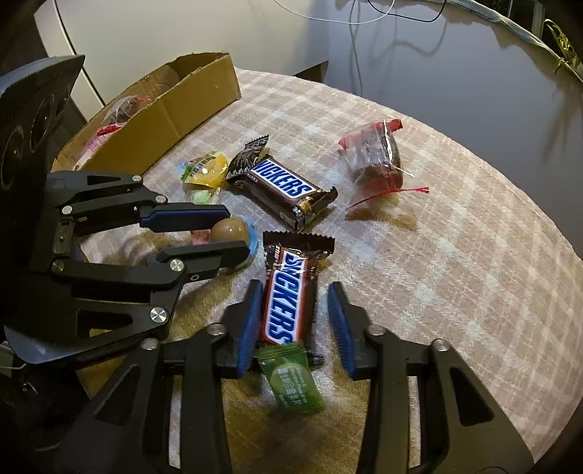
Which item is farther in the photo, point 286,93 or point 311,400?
point 286,93

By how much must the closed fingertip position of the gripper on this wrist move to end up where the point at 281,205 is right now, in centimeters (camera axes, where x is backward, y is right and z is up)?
(-1.0, -0.8, 5.2)

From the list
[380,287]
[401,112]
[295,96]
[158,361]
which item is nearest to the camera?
[158,361]

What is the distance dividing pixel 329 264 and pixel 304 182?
0.054m

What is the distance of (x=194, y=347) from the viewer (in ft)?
0.210

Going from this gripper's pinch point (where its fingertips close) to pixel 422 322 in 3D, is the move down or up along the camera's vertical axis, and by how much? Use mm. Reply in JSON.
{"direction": "down", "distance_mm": 18}

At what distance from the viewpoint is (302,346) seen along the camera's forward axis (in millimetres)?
97

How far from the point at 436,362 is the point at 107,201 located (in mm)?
171

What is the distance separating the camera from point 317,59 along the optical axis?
1.774ft

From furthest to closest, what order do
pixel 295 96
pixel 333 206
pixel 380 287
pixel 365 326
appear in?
1. pixel 295 96
2. pixel 333 206
3. pixel 380 287
4. pixel 365 326

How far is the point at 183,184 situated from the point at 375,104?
0.216 m

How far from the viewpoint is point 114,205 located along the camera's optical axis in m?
0.097

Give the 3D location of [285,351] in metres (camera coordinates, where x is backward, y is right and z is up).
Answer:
(-0.095, -0.003, -0.057)

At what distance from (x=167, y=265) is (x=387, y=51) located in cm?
67.9

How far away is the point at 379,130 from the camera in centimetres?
13.8

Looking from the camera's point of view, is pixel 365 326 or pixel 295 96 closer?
pixel 365 326

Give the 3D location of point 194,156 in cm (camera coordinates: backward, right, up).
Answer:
(-19.7, -9.7, 7.2)

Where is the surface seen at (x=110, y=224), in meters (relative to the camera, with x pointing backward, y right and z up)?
(-0.102, -0.109, 0.004)

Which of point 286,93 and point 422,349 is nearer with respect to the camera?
point 422,349

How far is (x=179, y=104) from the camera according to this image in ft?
0.595

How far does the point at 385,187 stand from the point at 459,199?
77 mm

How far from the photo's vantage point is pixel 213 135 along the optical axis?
0.689 ft

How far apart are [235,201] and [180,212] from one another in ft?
0.163

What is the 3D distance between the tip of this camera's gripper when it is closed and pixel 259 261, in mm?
30

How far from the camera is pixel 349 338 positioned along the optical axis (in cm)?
7.5

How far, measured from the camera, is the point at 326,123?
7.74 inches

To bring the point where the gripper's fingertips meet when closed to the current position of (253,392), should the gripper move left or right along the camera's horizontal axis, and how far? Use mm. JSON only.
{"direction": "left", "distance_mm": 23}
